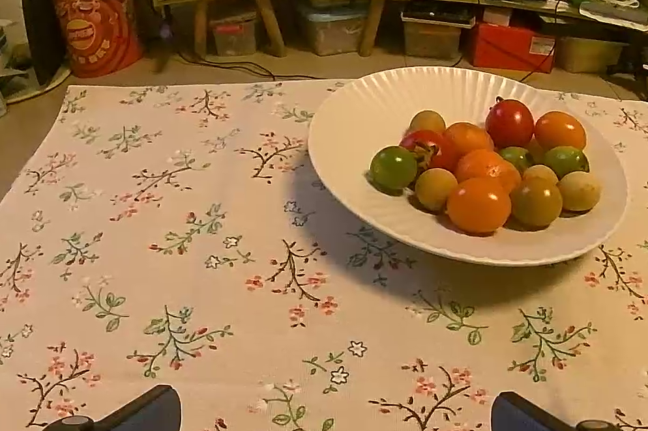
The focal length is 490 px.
How wide do my fingers need to spread to hold the green tomato at [392, 169] (mm)? Answer in JSON. Answer: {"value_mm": 27}
Which one is closer to the lens, the orange tomato at [479, 208] or the white plate, in this image? Answer in JSON. Answer: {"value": "orange tomato"}
Roughly how far is the green fruit at [562, 160] from the green tomato at [392, 169] in the actual scene (mm)? Answer in JSON. Answer: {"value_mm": 111}
